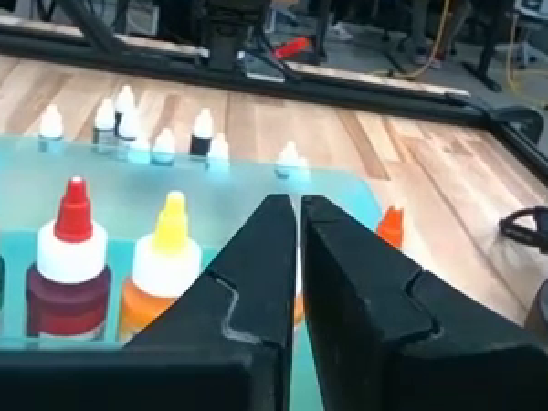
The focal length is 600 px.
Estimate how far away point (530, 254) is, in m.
0.492
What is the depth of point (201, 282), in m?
0.072
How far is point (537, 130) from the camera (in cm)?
80.0
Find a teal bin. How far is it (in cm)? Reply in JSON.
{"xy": [21, 167], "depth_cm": 37.8}
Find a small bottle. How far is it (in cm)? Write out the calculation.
Location: (167, 258)
Endpoints: (119, 332), (187, 228)
Size in the image = √((187 − 119)² + (332 − 228)²) = 124 px
Physical size ≈ 5.1 cm
Depth = focal length × physical size ÷ size in the image = 600 × 5.1 ÷ 124 = 24.7 cm
